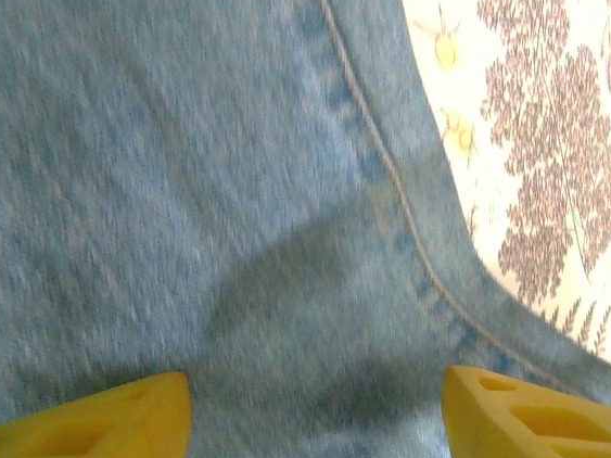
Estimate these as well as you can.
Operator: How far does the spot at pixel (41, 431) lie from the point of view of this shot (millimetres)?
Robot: 68 millimetres
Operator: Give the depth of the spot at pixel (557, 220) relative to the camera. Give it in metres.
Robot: 0.190 metres
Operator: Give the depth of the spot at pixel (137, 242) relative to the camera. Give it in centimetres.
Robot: 9.4 centimetres
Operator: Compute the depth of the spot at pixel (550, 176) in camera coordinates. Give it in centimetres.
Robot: 18.3 centimetres
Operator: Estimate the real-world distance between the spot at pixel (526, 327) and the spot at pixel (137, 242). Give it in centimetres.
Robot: 16.7 centimetres
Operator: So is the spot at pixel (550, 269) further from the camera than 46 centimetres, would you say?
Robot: No
